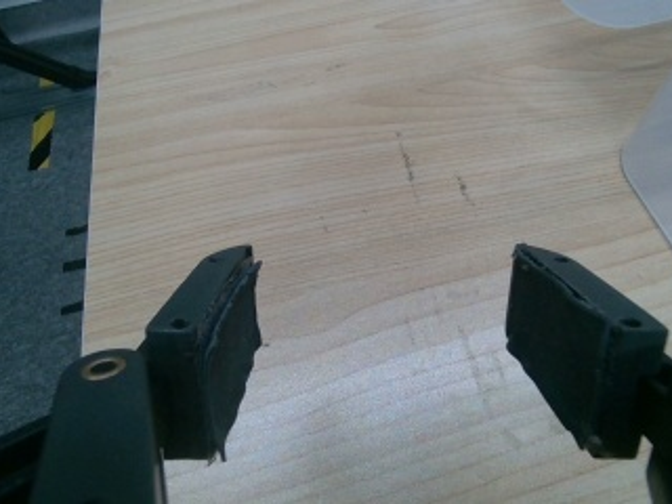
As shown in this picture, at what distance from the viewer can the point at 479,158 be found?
0.686 ft

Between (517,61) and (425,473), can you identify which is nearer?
(425,473)

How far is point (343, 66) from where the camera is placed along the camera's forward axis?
0.245 meters

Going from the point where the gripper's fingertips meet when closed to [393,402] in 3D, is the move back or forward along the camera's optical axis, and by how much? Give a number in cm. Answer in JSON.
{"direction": "forward", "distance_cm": 4.9}

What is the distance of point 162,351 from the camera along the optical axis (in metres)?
0.070

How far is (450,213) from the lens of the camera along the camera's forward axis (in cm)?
19.7

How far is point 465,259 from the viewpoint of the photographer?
186 millimetres

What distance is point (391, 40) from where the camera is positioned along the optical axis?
251 mm

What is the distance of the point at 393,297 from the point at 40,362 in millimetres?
852

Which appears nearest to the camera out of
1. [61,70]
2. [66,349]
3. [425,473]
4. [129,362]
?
[129,362]

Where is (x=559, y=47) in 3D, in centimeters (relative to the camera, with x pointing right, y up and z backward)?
(11.8, 10.8, -23.8)

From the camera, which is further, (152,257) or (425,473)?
(152,257)

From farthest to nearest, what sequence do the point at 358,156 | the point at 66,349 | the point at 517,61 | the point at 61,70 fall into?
the point at 61,70 → the point at 66,349 → the point at 517,61 → the point at 358,156

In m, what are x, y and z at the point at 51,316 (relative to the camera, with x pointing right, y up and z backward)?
(-0.533, -0.120, -0.845)

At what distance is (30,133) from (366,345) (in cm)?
120.7

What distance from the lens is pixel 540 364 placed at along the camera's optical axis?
91mm

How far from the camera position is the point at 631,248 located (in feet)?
0.596

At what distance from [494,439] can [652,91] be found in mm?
186

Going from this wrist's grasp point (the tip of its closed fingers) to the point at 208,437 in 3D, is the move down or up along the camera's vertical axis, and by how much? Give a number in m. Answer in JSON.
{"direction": "down", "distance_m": 0.024}

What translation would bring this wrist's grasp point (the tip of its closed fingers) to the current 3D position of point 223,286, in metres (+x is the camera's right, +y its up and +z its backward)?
(-0.031, 0.000, 0.028)

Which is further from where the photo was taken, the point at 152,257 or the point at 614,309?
the point at 152,257

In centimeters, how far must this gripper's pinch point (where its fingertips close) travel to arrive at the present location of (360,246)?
8.1

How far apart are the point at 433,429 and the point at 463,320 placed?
0.138ft

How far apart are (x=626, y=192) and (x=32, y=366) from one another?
93.2cm

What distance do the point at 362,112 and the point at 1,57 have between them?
115.0 cm

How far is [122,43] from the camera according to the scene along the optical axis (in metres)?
0.268

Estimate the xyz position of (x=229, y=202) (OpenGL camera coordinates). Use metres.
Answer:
(-0.049, 0.023, -0.208)
